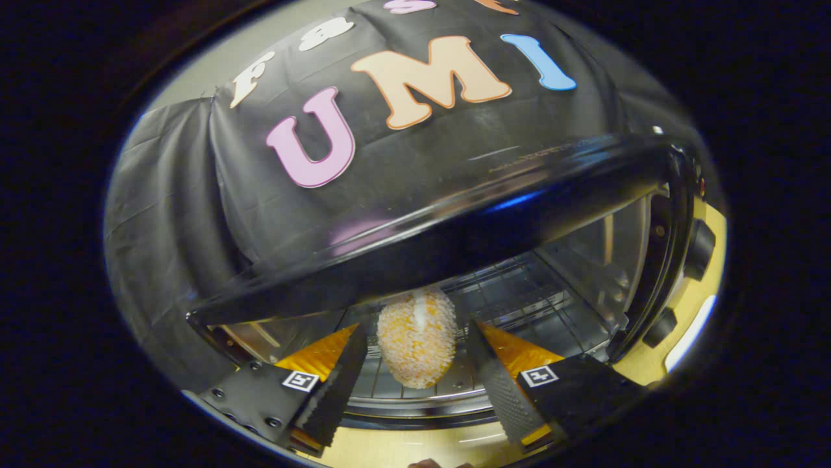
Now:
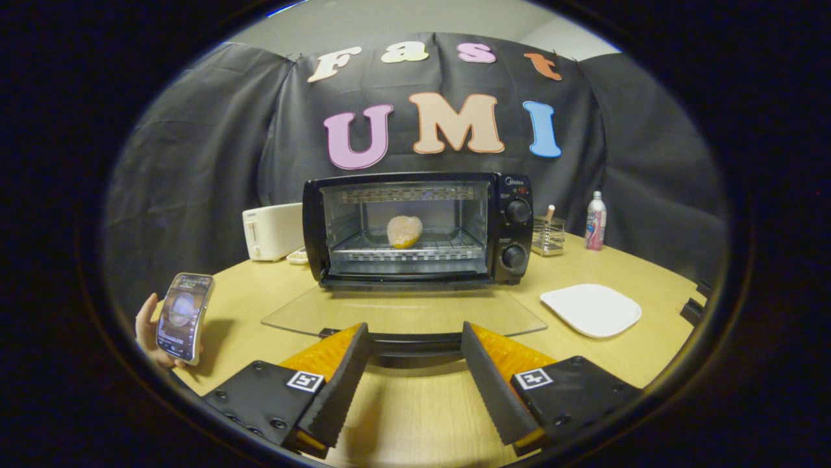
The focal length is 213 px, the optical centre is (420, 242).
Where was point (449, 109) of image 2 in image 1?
[412, 62]
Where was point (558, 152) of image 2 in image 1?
[572, 82]
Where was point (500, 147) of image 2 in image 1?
[504, 89]
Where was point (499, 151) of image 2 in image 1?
[507, 94]
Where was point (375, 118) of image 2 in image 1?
[321, 110]
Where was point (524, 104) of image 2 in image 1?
[502, 37]
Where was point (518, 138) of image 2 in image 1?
[521, 74]
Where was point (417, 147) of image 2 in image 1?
[392, 122]
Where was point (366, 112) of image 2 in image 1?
[307, 107]
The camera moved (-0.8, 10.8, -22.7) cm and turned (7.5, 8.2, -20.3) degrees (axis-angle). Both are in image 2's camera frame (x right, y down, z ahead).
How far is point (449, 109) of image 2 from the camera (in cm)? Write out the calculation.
Match in image 1: (412, 62)
Lens distortion: too large to triangulate
Estimated depth: about 64.0 cm
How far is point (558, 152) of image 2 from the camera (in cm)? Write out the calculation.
Match in image 1: (572, 82)
Lens distortion: too large to triangulate
Estimated depth: about 65.8 cm
